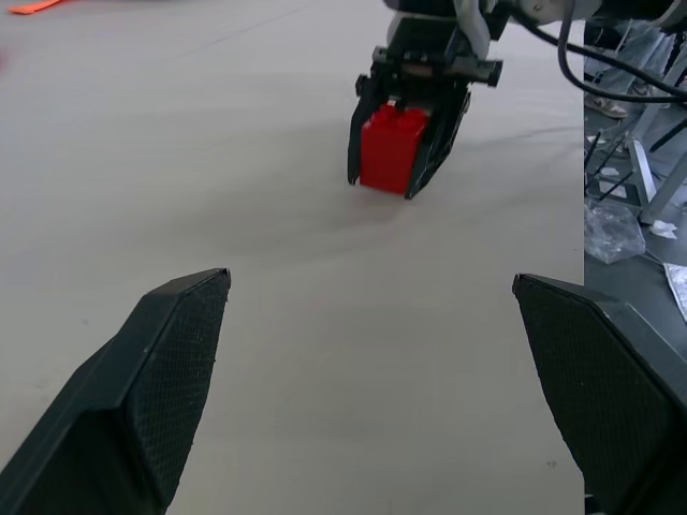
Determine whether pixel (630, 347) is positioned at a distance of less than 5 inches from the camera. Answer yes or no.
yes
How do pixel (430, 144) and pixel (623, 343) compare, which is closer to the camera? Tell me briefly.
Pixel (623, 343), it seems.
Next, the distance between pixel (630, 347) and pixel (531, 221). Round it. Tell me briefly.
Around 8 inches.
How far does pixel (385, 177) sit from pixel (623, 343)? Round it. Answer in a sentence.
It's about 8 inches.
